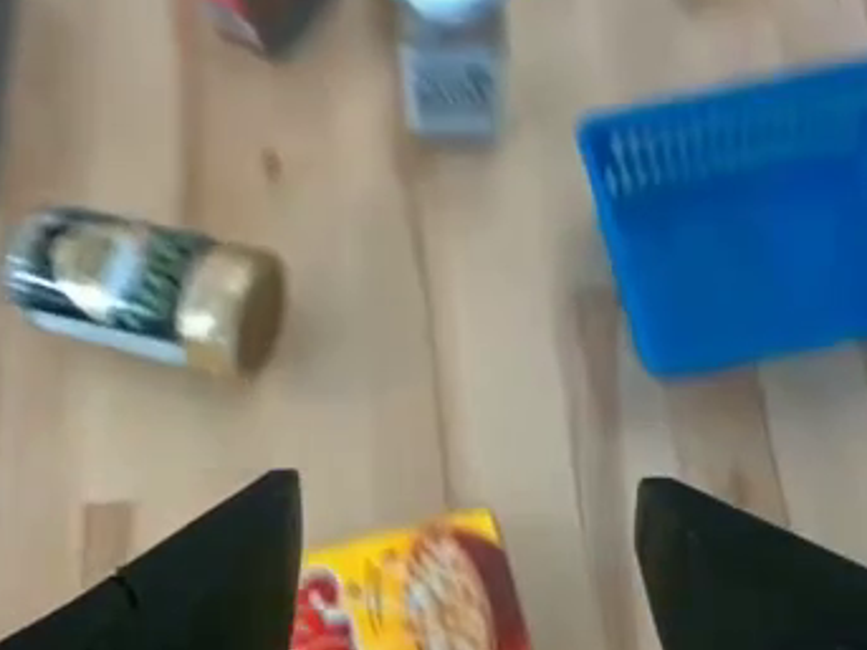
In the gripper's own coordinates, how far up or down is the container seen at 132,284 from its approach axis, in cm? 2.3 centimetres down
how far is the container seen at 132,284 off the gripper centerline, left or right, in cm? 11.2 centimetres to the left
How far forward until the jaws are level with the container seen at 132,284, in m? Approximately 0.209 metres
